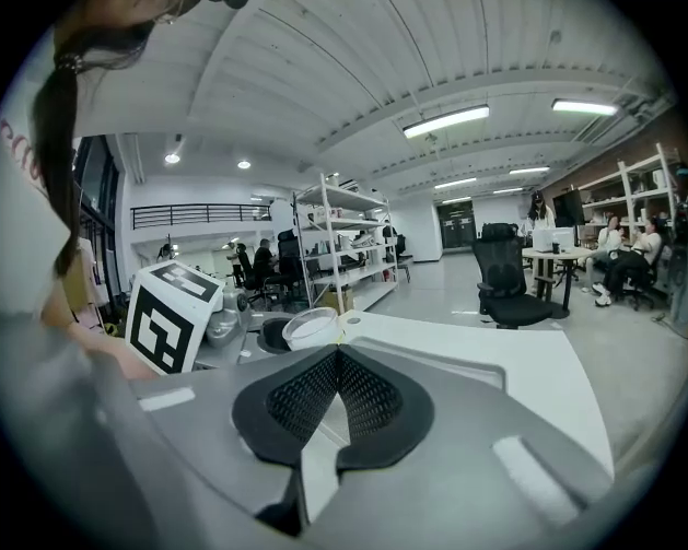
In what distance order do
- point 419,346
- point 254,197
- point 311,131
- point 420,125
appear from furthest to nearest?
point 254,197 → point 311,131 → point 420,125 → point 419,346

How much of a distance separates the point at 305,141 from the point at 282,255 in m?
1.730

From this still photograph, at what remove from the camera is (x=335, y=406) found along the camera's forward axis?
0.228m

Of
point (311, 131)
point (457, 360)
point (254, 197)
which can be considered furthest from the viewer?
point (254, 197)

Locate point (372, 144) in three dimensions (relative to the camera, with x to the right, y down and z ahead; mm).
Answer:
(482, -2186, 2309)

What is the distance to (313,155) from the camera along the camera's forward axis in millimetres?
2393

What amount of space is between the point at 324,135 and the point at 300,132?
347mm

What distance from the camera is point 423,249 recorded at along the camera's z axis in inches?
207.28

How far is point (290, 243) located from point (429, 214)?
4.747 meters

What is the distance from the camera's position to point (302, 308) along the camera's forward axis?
2112mm

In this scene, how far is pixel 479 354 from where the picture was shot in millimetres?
268

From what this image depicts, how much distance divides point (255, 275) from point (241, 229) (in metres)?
4.956

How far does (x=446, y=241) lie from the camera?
5326 mm

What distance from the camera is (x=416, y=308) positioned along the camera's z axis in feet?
7.168

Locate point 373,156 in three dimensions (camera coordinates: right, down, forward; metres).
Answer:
(0.572, -2.271, 2.730)

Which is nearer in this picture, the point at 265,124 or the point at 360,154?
the point at 265,124

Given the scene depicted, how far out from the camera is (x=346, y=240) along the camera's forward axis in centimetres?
232.6

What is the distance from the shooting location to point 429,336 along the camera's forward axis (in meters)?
0.392

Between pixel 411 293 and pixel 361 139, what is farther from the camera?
pixel 411 293

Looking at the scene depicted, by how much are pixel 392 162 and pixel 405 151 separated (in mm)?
447

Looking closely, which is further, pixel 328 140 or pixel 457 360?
pixel 328 140

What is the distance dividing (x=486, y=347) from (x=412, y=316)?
1.830 m

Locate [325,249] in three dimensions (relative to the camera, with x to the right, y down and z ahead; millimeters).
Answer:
(-225, -304, 1964)
